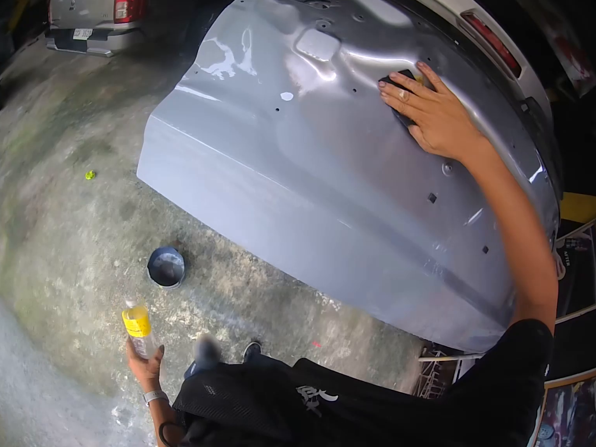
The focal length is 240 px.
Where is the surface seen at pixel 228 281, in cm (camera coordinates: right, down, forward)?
(-44.6, 37.0, 147.5)

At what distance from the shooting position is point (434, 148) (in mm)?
312

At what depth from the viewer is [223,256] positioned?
1.52m

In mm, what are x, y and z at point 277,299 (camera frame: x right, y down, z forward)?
(-133, 502, 1549)

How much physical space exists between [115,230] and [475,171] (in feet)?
5.80

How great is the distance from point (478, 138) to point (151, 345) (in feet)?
2.57

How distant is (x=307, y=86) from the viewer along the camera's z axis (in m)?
0.36

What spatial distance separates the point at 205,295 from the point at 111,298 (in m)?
0.64

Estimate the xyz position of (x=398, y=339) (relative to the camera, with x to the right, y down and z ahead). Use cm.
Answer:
(87.9, 98.6, 177.9)

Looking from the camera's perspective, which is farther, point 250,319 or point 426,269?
point 250,319

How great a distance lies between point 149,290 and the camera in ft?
4.06

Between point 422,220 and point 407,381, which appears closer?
point 422,220

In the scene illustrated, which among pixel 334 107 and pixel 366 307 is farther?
pixel 366 307

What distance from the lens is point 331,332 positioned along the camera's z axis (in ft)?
5.30

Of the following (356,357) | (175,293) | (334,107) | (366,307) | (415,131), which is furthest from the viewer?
(356,357)

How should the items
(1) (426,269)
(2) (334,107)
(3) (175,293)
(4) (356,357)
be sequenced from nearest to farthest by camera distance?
(2) (334,107) → (1) (426,269) → (3) (175,293) → (4) (356,357)

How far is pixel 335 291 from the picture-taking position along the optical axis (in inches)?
17.72

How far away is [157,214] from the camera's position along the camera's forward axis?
144.1cm

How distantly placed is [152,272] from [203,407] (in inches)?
45.30

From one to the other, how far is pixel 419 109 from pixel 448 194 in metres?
0.18

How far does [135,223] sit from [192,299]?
0.65 metres

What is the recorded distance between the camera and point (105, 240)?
1.21 metres

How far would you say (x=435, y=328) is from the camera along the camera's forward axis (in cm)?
47.8
